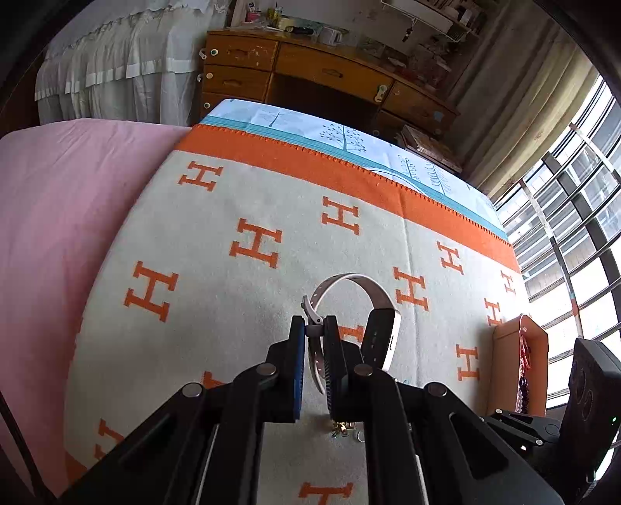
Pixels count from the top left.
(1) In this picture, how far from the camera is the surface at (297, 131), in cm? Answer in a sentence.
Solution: The distance between the lens and the surface at (297, 131) is 34.8 cm.
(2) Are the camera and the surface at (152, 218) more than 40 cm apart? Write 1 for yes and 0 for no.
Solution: 0
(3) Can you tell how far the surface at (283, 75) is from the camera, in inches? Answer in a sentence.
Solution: In camera coordinates, the surface at (283, 75) has a depth of 31.7 in.
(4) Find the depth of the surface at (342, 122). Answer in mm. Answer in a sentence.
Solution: The surface at (342, 122) appears at a camera distance of 1013 mm.
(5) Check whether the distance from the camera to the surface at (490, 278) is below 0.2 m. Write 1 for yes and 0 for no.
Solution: 0
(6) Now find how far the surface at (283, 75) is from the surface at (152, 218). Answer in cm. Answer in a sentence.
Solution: In the real scene, the surface at (152, 218) and the surface at (283, 75) are separated by 98.2 cm, point to point.
